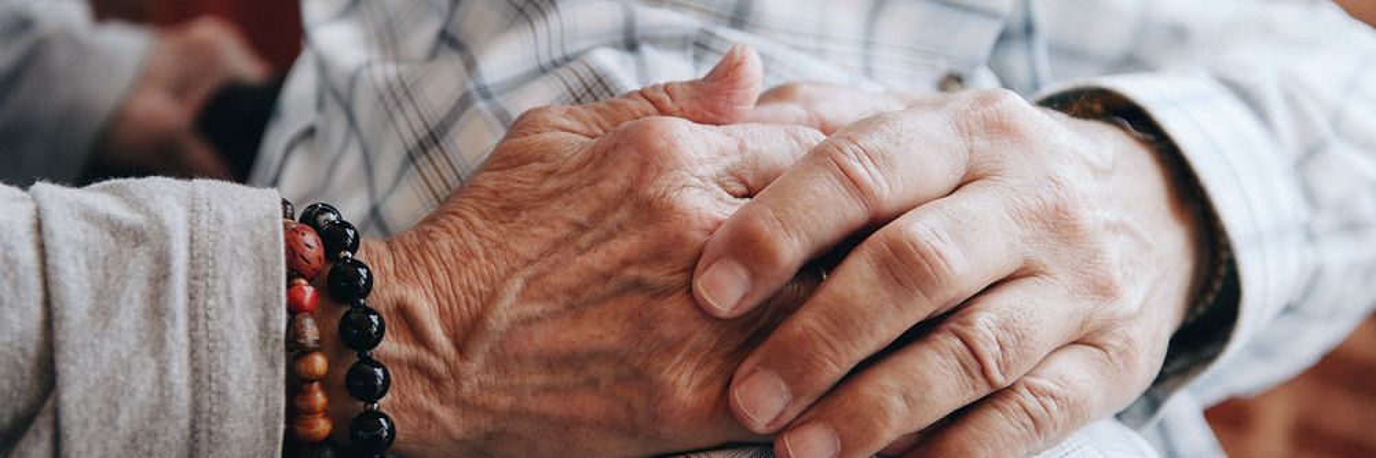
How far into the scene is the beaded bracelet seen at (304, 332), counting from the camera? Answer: Roughly 33.9 cm
